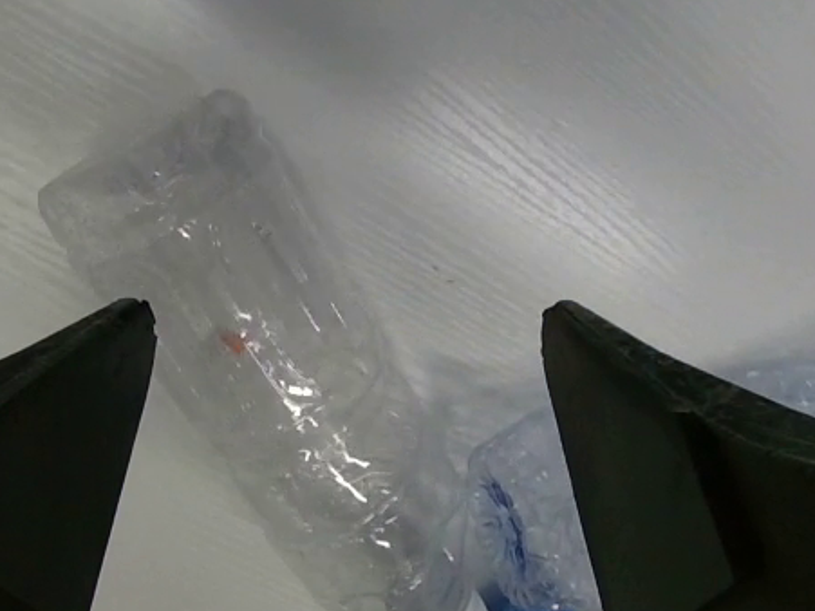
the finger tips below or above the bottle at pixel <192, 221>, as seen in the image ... below
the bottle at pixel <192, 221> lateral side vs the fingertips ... left
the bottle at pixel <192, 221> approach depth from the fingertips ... 0.064 meters
